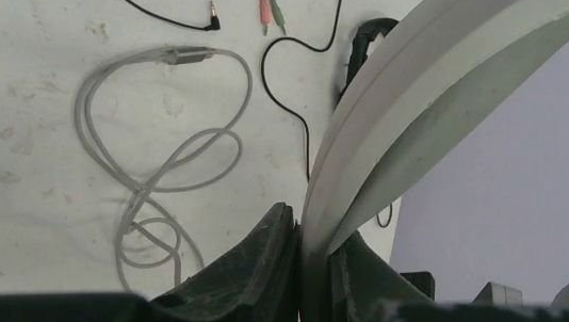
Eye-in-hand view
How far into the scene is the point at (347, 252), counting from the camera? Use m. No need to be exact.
0.10 m, roughly.
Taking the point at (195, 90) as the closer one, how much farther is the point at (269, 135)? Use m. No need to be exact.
It's 0.09 m farther away.
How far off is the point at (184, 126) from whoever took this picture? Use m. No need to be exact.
Close to 0.47 m.
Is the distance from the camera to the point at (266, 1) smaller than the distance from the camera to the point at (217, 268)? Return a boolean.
False
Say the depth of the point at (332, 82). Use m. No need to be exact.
The camera is 0.63 m from the point at (332, 82).
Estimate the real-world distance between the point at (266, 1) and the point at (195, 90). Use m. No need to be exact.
Around 0.13 m.
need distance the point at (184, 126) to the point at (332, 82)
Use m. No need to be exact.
That's roughly 0.24 m.
